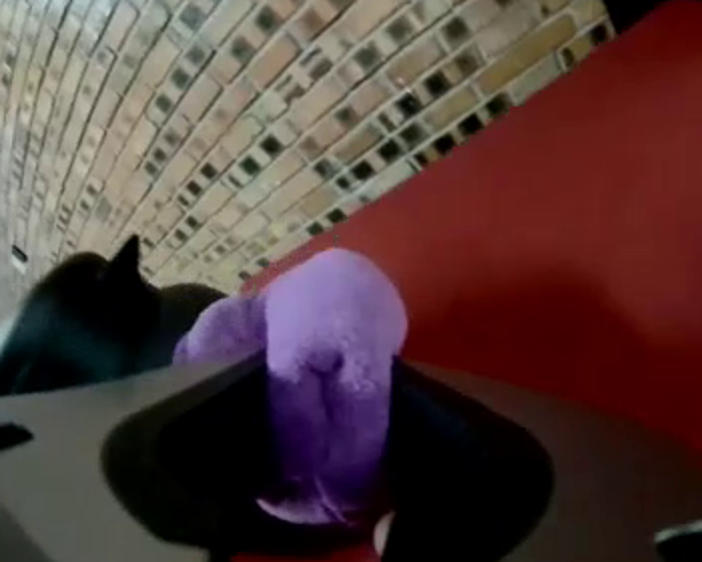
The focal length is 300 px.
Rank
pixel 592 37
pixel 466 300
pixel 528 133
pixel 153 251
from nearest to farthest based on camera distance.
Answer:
pixel 466 300 → pixel 528 133 → pixel 592 37 → pixel 153 251

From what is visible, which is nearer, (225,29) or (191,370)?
(191,370)

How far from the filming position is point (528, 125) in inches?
10.64

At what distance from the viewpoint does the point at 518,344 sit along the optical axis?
18.9 centimetres

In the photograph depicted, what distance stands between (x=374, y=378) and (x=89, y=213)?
1136 millimetres

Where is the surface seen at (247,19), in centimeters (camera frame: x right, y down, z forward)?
(-18.6, -46.1, 38.8)

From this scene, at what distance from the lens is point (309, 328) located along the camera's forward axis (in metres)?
0.09

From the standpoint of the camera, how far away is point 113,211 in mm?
773

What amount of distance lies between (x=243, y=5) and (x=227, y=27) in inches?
2.10

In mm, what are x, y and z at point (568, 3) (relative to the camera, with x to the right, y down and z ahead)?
(422, -470, 334)

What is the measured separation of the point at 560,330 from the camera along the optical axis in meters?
0.17

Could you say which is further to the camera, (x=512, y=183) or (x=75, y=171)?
(x=75, y=171)

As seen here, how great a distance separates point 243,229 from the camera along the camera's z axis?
795 mm

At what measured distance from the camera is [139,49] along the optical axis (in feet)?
1.36

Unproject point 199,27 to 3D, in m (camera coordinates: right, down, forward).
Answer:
(-0.290, -0.464, 0.393)

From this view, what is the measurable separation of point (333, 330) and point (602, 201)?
22.3cm

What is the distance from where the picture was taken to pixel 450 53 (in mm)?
433

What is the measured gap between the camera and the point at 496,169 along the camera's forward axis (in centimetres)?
27.8

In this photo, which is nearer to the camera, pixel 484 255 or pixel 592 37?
pixel 484 255

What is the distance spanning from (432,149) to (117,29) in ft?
2.43

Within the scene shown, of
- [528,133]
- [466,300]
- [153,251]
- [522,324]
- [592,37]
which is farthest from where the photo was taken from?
[153,251]

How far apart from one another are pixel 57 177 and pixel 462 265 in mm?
1152

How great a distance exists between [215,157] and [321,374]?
26.91 inches
